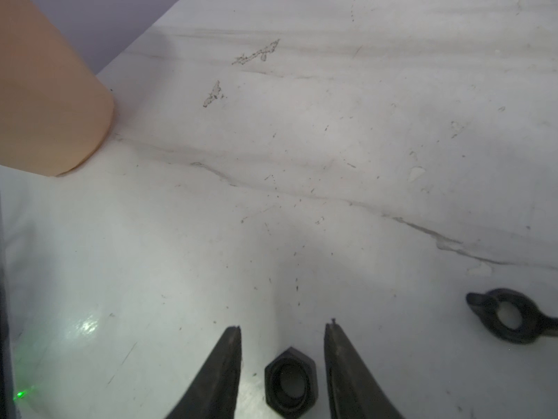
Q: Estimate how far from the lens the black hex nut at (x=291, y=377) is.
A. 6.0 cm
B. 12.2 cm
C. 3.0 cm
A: B
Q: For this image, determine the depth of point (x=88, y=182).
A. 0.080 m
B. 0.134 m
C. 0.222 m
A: C
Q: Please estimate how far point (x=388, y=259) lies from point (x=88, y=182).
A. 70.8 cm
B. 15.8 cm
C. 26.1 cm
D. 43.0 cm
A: C
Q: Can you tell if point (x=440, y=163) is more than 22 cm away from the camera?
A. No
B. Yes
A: A
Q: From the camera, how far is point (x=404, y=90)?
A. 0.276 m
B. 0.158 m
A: B
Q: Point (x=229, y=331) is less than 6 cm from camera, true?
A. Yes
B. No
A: B
